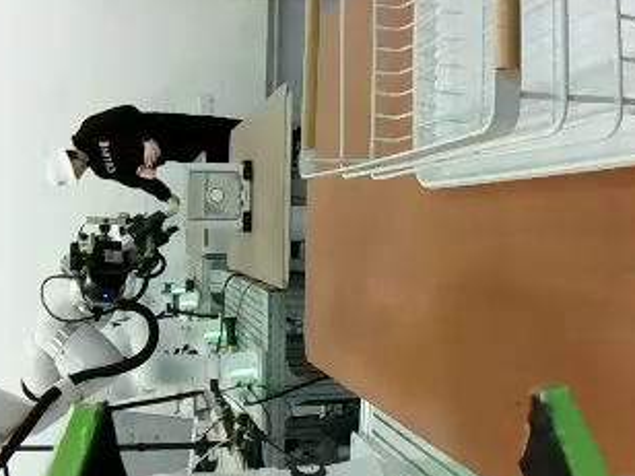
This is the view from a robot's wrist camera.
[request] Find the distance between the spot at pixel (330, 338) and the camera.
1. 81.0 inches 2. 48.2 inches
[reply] 2
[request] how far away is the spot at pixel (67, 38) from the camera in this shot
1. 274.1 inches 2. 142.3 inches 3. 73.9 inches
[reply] 2
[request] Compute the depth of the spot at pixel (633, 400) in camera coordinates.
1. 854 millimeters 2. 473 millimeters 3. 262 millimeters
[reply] 2
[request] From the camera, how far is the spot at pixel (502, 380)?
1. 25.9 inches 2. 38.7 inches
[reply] 1
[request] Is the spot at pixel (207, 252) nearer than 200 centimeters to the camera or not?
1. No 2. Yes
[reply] 1
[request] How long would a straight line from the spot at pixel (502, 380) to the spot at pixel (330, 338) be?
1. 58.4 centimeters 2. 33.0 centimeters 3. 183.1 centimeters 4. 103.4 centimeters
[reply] 1
